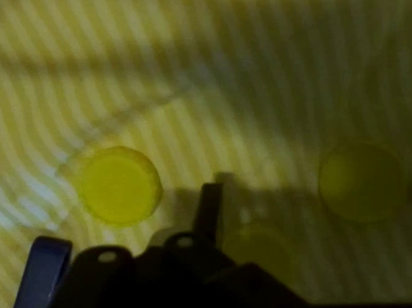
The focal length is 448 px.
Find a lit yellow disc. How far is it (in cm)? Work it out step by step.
Location: (120, 186)
Endpoints: (104, 148), (134, 223)
Apparent size = sqrt((134 - 104)^2 + (223 - 148)^2) = 81 px
True size ≈ 3.2 cm
Distance from the camera = focal length * true size / apparent size = 448 * 3.2 / 81 = 17.7 cm
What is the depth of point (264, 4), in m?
0.152
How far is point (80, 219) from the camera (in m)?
0.187
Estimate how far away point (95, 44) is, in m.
0.161
